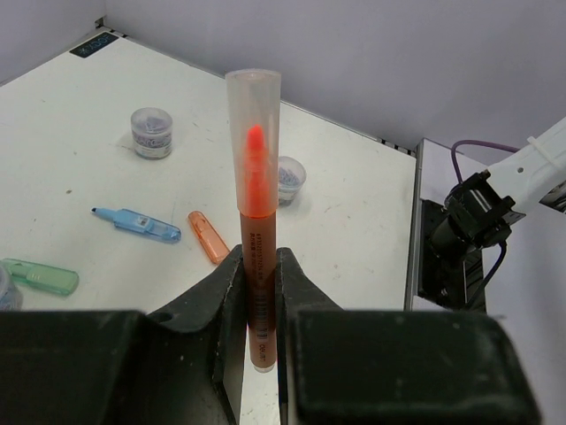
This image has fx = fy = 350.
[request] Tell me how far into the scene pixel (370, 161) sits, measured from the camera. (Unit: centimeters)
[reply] 65.9cm
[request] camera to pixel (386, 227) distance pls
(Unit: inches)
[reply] 22.2in
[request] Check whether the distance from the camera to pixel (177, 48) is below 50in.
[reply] Yes
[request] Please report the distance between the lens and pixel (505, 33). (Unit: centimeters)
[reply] 57.0cm
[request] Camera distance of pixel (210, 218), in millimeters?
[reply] 490mm
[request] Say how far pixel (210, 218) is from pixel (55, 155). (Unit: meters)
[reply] 0.241m
